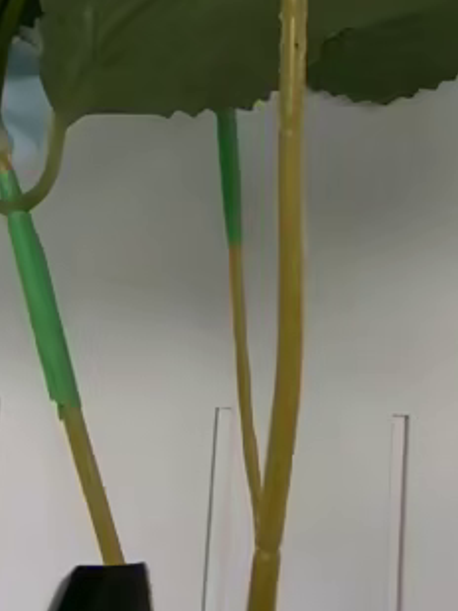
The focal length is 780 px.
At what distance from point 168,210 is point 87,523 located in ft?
0.276

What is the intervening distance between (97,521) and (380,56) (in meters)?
0.147

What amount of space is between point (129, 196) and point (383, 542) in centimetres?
11.7

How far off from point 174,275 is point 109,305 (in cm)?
1.9

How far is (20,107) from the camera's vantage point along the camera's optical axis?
0.200 meters

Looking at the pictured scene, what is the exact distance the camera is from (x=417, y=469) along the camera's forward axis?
8.56 inches

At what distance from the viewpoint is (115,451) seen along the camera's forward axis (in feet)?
0.705

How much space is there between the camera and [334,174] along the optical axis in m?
0.218

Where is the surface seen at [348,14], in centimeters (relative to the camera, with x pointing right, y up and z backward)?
(2.5, 6.2, -15.9)

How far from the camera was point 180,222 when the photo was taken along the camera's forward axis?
217 millimetres

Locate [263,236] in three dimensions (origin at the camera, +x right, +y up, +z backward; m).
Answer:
(0.010, 0.020, -0.217)

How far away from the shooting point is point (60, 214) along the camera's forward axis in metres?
0.216

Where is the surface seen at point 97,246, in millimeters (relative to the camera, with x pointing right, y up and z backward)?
(-35, 17, -216)

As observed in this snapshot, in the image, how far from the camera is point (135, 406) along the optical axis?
8.48 inches

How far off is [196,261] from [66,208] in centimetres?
3.8

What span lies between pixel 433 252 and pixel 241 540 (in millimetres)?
95

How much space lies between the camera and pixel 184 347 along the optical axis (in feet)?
0.709

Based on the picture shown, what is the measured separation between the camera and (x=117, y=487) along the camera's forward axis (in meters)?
0.215
